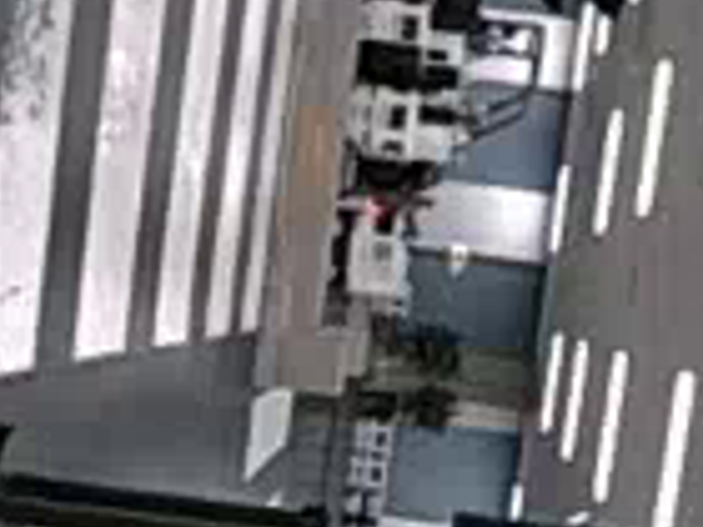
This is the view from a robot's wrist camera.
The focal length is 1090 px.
Checking the spot at (118,72) against the spot at (519,203), the one with less depth is the spot at (118,72).
From the lens, the spot at (635,47) is about 31.0 ft away.
The distance from the camera to the spot at (394,373) is 37.7 ft.
The distance from the spot at (394,373) to the spot at (313,77) is 17.1 ft.
The estimated depth of the spot at (429,133) from the camera is 29.0 ft.
As the crow flies, the spot at (635,47) to the spot at (519,203) is 8.1 ft.
A straight line from the spot at (118,72) to the spot at (429,133) would be 18.4 ft long.
Between the spot at (193,223) and the spot at (313,77), the one that lies farther from the camera is the spot at (313,77).
